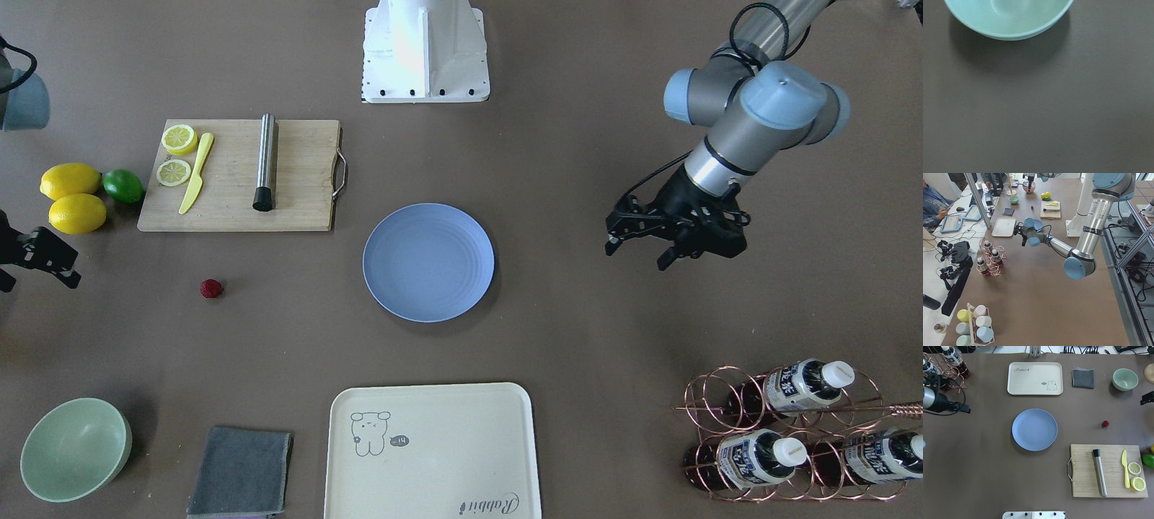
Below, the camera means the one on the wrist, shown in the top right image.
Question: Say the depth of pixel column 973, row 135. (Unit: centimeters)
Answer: About 28.9 centimeters from the camera.

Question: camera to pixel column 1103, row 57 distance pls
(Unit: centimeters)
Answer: Close to 30.2 centimeters.

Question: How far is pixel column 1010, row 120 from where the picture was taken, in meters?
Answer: I'd estimate 0.292 meters.

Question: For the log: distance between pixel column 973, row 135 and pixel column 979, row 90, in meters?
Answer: About 0.048 meters apart.

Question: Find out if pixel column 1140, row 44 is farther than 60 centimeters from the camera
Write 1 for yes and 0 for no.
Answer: 0

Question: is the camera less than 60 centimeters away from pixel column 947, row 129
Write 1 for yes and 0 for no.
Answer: 1

